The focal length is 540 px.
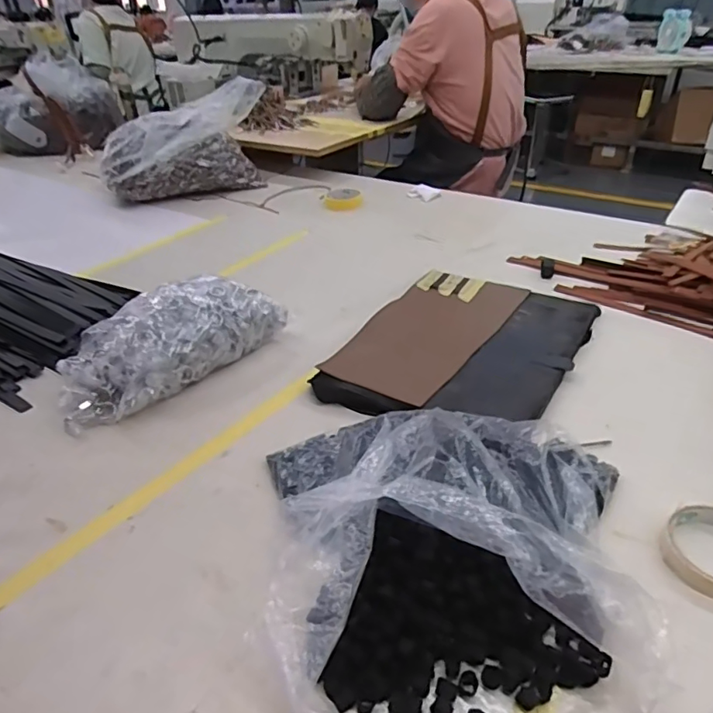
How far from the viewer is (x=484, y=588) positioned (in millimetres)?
418

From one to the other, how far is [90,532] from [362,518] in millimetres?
256

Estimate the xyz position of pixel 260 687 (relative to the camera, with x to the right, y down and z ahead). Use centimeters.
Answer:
(-6.8, 23.4, 38.0)

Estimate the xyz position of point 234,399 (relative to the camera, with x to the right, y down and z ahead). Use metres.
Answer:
(-0.151, 0.053, 0.668)

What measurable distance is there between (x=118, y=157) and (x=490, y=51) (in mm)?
1071

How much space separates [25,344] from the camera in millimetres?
743

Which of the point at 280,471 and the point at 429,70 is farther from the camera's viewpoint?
the point at 429,70

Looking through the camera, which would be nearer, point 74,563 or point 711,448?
point 74,563

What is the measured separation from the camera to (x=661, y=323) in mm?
782

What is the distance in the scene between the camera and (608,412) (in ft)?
2.052

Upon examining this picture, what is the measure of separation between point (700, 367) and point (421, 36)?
4.045 ft

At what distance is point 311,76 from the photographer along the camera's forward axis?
203.7cm

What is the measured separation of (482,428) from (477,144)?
1.333 m

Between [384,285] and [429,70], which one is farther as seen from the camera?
[429,70]

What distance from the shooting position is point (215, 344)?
684 millimetres

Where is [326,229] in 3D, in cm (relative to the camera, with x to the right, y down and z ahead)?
(-6.4, -27.3, 115.3)

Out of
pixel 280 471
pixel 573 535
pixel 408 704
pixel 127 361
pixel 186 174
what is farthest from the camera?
pixel 186 174

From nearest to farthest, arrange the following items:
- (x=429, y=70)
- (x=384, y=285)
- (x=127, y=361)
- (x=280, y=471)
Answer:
(x=280, y=471) < (x=127, y=361) < (x=384, y=285) < (x=429, y=70)

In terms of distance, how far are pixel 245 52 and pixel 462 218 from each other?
56.14 inches

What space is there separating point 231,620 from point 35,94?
173.4cm

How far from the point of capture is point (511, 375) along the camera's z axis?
65.3 centimetres

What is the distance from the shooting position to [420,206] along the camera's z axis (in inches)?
48.24

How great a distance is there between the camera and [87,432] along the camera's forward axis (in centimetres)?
62.2
